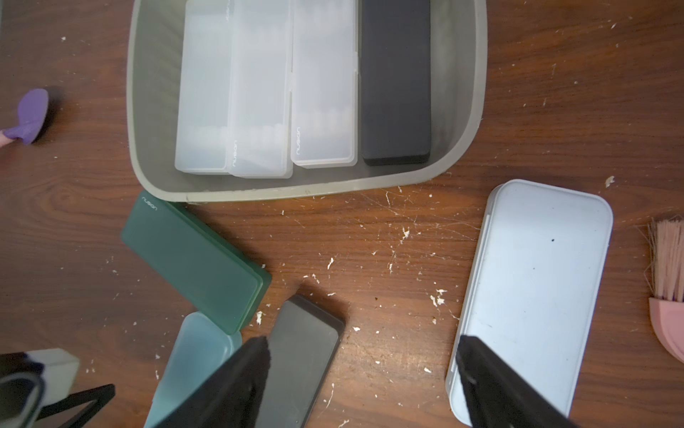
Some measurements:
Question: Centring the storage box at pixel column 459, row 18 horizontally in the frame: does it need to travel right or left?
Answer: left

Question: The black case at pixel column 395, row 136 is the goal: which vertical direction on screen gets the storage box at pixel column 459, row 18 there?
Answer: down

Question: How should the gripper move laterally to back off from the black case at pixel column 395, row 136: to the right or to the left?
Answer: left

